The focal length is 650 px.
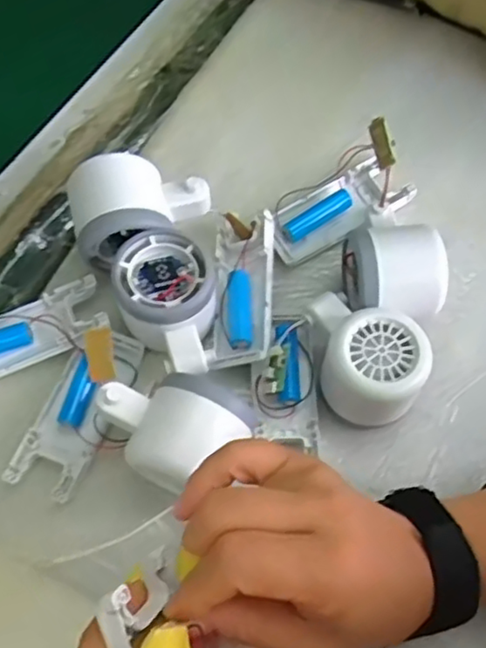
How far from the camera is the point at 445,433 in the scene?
0.39m

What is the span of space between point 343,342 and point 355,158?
0.14 m

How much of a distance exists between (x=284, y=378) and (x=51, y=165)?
0.23 m

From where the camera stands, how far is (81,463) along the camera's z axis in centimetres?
36.8

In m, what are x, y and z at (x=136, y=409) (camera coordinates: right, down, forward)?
(-0.056, 0.046, 0.345)

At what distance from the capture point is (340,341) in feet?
1.19

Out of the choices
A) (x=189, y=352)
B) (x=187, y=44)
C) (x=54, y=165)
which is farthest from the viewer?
(x=187, y=44)

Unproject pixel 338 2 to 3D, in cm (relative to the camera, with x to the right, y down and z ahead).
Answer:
(7.8, -25.5, 54.6)

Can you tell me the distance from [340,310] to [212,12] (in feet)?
0.94

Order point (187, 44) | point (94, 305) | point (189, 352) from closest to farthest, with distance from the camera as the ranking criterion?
1. point (189, 352)
2. point (94, 305)
3. point (187, 44)

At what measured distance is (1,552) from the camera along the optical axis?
347 mm

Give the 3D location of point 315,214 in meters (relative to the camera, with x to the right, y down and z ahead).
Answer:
(0.049, -0.072, 0.444)

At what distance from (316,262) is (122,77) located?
0.686 feet

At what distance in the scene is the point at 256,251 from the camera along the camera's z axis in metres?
0.42

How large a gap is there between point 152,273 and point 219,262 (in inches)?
2.46

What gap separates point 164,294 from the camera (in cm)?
37.7

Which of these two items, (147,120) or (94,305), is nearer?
(94,305)

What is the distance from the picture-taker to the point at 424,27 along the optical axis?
0.53 metres

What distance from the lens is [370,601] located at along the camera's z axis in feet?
0.76

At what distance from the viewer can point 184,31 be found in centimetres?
52.7

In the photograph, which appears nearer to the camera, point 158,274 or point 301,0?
point 158,274

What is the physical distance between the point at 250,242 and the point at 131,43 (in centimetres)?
22.2

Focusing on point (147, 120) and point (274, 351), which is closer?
point (274, 351)
